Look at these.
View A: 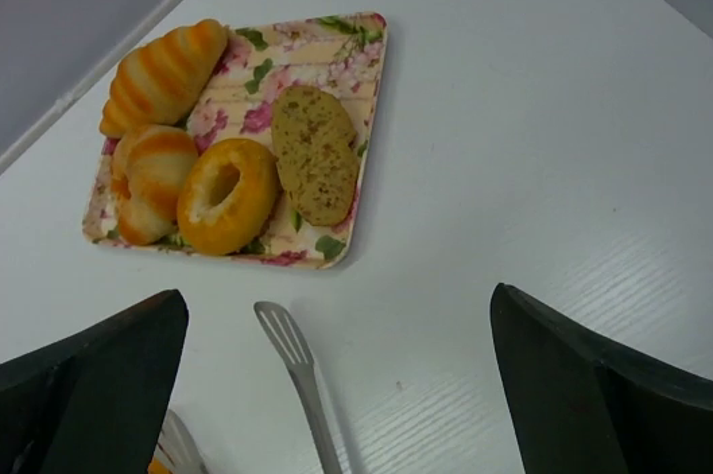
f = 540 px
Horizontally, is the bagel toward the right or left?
left
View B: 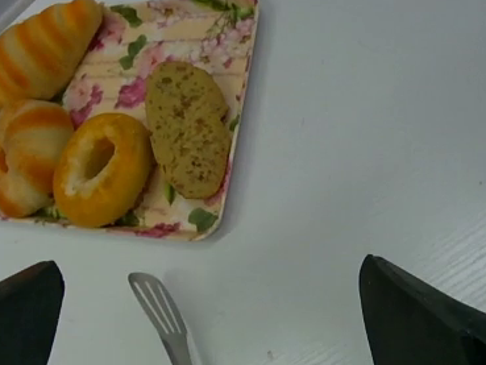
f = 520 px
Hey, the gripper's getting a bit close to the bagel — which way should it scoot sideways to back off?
right
